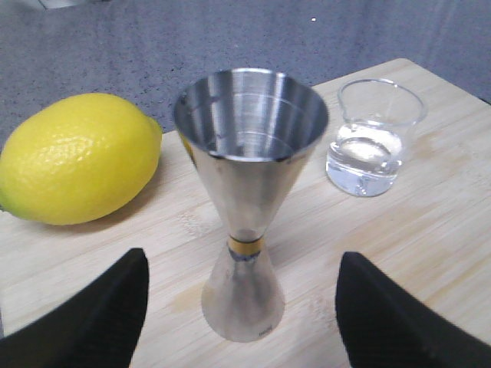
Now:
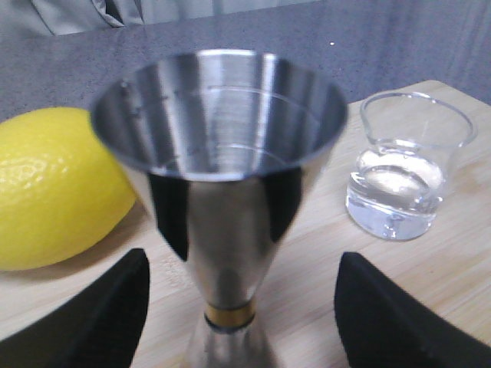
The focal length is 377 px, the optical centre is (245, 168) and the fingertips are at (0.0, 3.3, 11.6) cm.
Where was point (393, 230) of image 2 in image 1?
[363, 188]
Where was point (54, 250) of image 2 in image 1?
[100, 208]
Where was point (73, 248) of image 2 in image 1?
[112, 206]
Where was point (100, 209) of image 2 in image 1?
[134, 176]
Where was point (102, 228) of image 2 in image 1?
[134, 190]
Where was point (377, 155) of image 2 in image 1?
[351, 130]
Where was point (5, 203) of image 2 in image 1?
[64, 172]
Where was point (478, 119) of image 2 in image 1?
[436, 95]
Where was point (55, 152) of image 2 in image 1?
[98, 132]
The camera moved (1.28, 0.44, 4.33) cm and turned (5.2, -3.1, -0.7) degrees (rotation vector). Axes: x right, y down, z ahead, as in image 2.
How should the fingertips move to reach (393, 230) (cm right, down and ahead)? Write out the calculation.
In image 1: (363, 188)
Lens distortion: small
Without the rotation = (363, 188) rotated by (-5.2, 3.1, 0.7) degrees = (387, 225)
Shift in x = 387 - 393 = -6 px, too small to triangulate
Estimated depth ≈ 19.3 cm
Right of the camera = (x - centre x) * depth / focal length = (393 - 245) * 19.3 / 377 = 7.6 cm
Down from the camera = (y - centre y) * depth / focal length = (230 - 168) * 19.3 / 377 = 3.2 cm
Offset = (right, down, depth) - fingertips = (7.6, 3.2, 19.3) - (0.0, 3.3, 11.6) = (7.6, -0.1, 7.7) cm
Is that point where the fingertips would close? no
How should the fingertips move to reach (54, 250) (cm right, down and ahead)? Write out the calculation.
In image 1: (100, 208)
Lens distortion: small
Without the rotation = (100, 208) rotated by (-5.2, 3.1, 0.7) degrees = (121, 240)
Shift in x = 121 - 54 = 67 px
Pixels from centre = 121 - 245 = -124 px
Depth = (focal length * move right - pixels from centre * move ahead) / shift = (377 * 1.28 - (-124) * 4.33) / 67 = (482.56 - (-536.92)) / 67 = 1019.48 / 67 = 15.2 cm
Right of the camera = (x - centre x) * depth / focal length = (54 - 245) * 15.2 / 377 = -7.7 cm
Down from the camera = (y - centre y) * depth / focal length = (250 - 168) * 15.2 / 377 = 3.3 cm
Offset = (right, down, depth) - fingertips = (-7.7, 3.3, 15.2) - (0.0, 3.3, 11.6) = (-7.7, 0.0, 3.6) cm
Is that point where the fingertips would close? no
